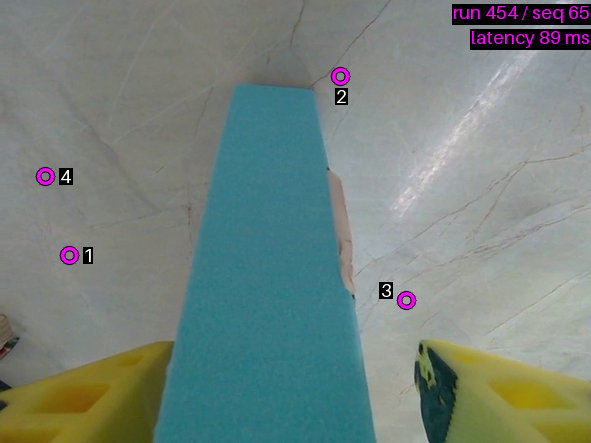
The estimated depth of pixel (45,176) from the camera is 16.7 cm.
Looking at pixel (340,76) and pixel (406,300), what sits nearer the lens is pixel (340,76).
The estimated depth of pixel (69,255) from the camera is 20.6 cm.
